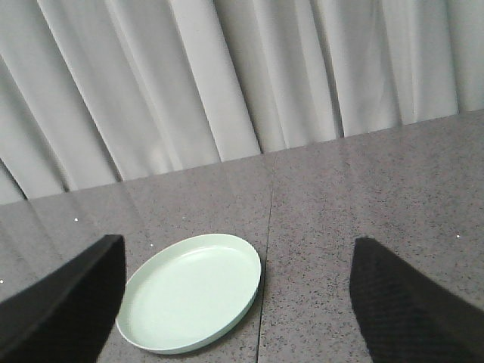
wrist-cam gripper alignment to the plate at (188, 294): left by 6.4 centimeters and down by 24.6 centimeters
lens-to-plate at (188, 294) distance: 47.2 centimeters
